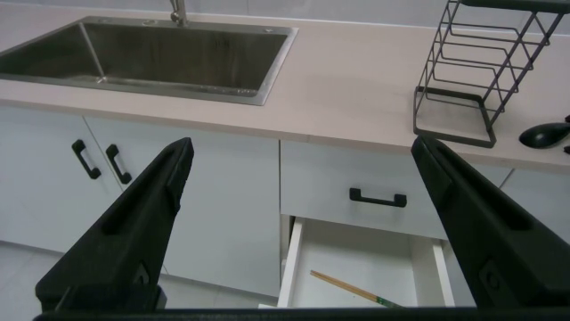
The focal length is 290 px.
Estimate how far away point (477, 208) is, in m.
0.09
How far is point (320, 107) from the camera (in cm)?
52.0
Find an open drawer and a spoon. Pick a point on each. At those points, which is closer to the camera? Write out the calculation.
Open drawer: pixel (361, 268), depth ≈ 72.5 cm
Spoon: pixel (545, 134), depth ≈ 43.6 cm
Comparison: 43.6 < 72.5
Answer: spoon
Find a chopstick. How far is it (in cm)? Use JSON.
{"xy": [353, 288], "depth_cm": 69.2}
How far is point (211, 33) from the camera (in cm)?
82.7
